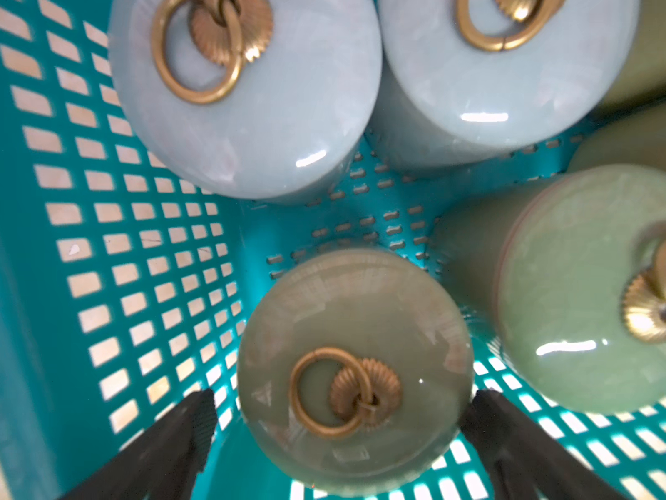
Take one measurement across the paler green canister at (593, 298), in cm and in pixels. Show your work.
True size ≈ 7.7 cm
Endpoints: (555, 177), (629, 410)
Apparent size = √((629 - 555)² + (410 - 177)²) = 244 px
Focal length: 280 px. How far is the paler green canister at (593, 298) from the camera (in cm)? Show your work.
Distance from the camera = focal length · true size / apparent size = 280 · 7.7 / 244 = 8.8 cm
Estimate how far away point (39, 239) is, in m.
0.08
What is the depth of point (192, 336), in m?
0.13
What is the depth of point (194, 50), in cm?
7.3
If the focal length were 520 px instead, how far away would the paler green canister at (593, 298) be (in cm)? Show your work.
Distance from the camera = focal length · true size / apparent size = 520 · 7.7 / 244 = 16.4 cm
